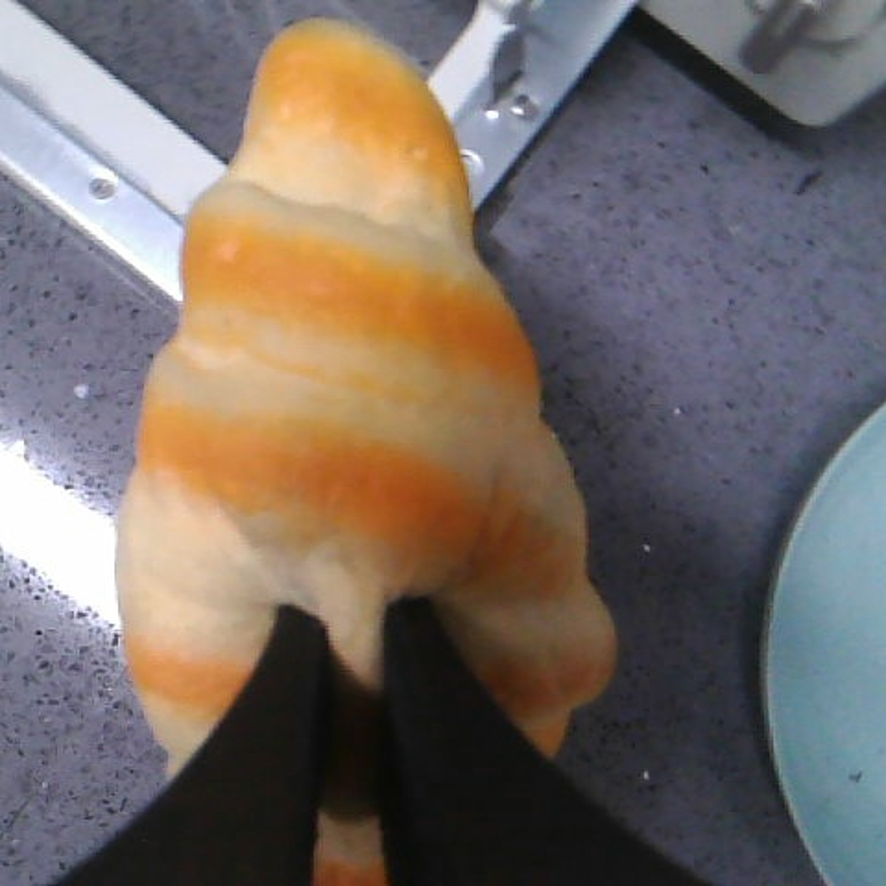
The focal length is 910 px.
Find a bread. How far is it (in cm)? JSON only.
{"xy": [347, 453], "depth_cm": 10.9}
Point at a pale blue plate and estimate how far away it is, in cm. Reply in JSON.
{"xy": [857, 617], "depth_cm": 28.7}
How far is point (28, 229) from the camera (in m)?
0.282
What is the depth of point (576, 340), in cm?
29.3
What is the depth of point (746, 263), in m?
0.299
